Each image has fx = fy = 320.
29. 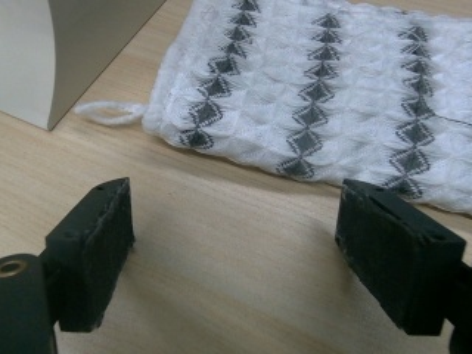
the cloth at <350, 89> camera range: 12.4 centimeters
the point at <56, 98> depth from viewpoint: 13.1 centimeters
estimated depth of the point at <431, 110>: 12.2 centimeters
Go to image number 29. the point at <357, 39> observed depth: 13.8 centimeters
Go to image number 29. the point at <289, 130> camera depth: 11.6 centimeters
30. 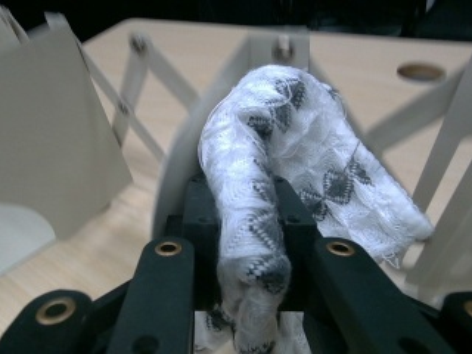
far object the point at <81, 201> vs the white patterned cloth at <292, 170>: The point at <81, 201>
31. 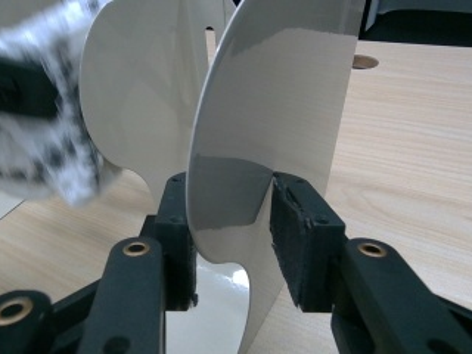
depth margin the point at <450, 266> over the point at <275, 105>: 11.9 centimeters
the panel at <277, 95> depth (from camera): 9.2 centimeters
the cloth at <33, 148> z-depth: 13.6 centimeters
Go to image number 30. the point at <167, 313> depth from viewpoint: 5.2 centimeters
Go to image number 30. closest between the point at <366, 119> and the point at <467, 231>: The point at <467, 231>
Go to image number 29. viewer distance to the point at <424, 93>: 12.5 centimeters
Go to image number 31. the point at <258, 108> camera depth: 8.6 centimeters
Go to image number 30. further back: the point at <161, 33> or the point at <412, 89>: The point at <161, 33>
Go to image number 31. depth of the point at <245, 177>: 9.1 centimeters
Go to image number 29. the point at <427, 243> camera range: 6.0 centimeters
